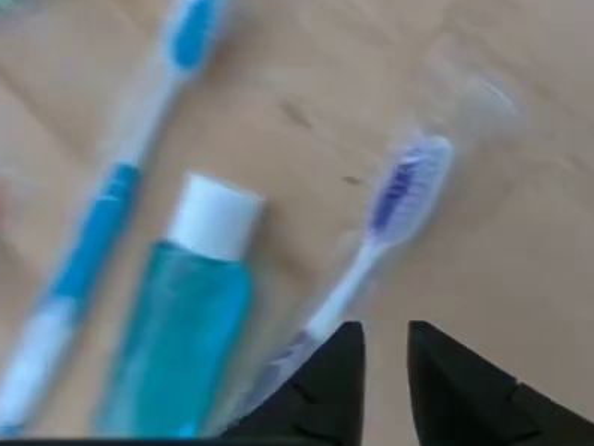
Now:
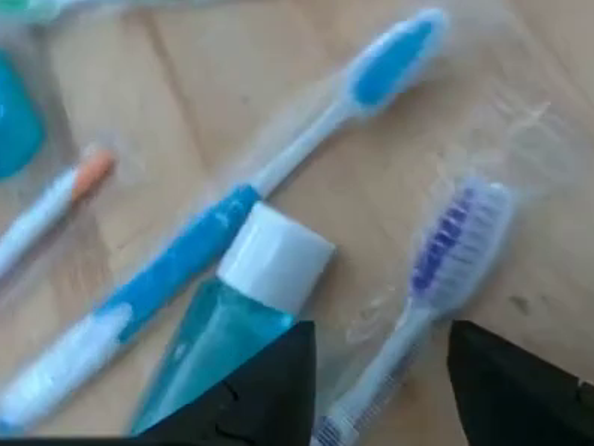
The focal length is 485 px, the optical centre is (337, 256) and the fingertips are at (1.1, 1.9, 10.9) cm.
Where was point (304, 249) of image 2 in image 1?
[239, 206]
